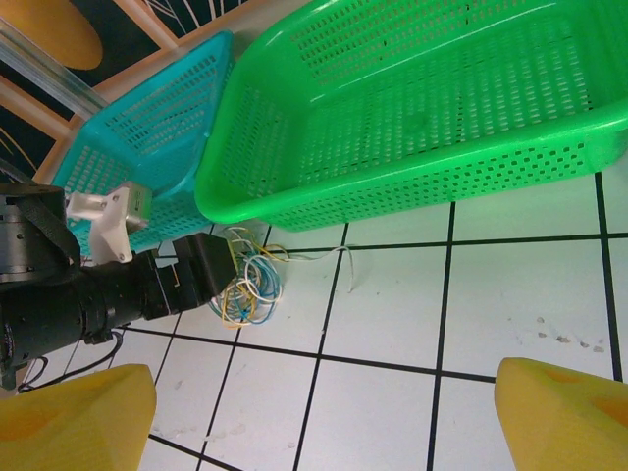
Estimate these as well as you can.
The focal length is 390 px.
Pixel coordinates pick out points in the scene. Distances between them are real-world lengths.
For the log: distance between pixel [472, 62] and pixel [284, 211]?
238 millimeters
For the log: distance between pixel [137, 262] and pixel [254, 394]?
154 millimeters
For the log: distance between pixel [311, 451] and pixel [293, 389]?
50 millimeters
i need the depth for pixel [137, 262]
334 millimeters
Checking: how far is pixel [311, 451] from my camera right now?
289 millimeters
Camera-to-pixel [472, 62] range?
377 millimeters
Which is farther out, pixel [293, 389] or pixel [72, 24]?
Pixel [72, 24]
